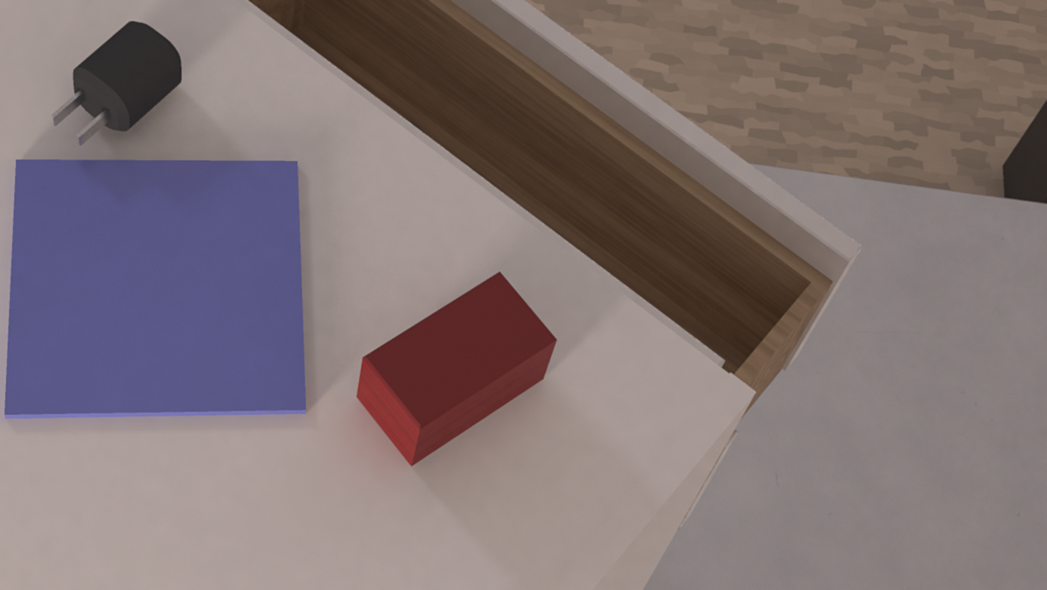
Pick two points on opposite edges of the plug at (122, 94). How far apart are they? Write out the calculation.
Actual span ≈ 2.9 cm
Opposite edges: (88, 57), (142, 117)
Span in pixels = √((142 - 88)² + (117 - 57)²) = 81 px
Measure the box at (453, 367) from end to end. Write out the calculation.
Actual span ≈ 6.8 cm
Opposite edges: (375, 419), (535, 314)
Span in pixels = √((535 - 375)² + (419 - 314)²) = 191 px
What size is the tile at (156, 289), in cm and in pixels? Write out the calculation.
Actual span ≈ 10.4 cm
Opposite edges: (10, 289), (301, 289)
Span in pixels = 301 - 10 = 291 px
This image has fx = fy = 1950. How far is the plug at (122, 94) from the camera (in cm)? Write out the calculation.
Depth = focal length × actual span / span in pixels = 1950 × 2.9 / 81 = 69.8 cm
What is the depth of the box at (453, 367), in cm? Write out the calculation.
Depth = focal length × actual span / span in pixels = 1950 × 6.8 / 191 = 69.4 cm
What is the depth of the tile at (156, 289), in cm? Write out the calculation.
Depth = focal length × actual span / span in pixels = 1950 × 10.4 / 291 = 69.7 cm
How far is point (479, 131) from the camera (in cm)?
106.5
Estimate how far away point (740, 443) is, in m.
1.347
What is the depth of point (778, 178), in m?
1.456
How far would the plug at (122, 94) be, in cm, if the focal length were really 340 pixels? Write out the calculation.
Depth = focal length × actual span / span in pixels = 340 × 2.9 / 81 = 12.2 cm
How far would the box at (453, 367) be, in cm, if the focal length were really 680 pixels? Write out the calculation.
Depth = focal length × actual span / span in pixels = 680 × 6.8 / 191 = 24.2 cm
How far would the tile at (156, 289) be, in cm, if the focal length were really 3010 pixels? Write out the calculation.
Depth = focal length × actual span / span in pixels = 3010 × 10.4 / 291 = 107.6 cm
